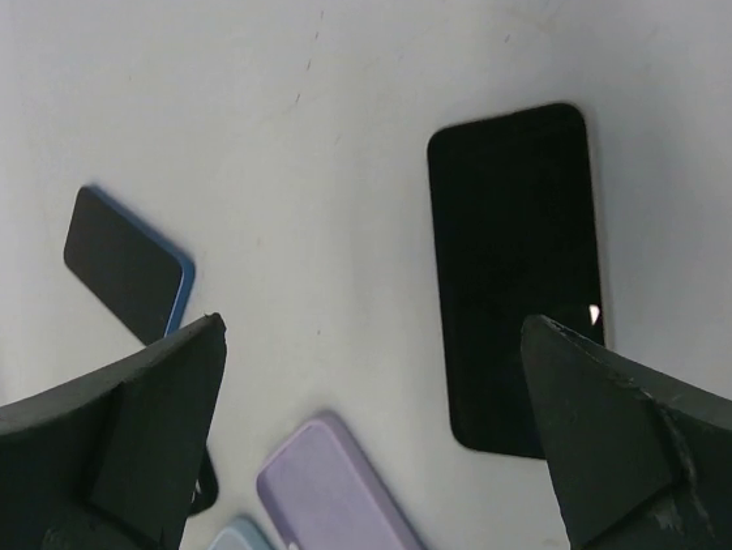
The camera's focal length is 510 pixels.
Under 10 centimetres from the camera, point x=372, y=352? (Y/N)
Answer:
N.
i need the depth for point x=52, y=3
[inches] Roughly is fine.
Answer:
It's 16 inches away.
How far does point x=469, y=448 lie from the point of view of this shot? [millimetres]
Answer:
About 230 millimetres.
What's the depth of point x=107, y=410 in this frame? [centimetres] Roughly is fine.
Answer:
I'd estimate 9 centimetres.
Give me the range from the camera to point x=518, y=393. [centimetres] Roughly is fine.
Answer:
It's about 21 centimetres away.
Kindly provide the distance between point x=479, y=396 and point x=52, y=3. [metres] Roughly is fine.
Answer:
About 0.46 metres.
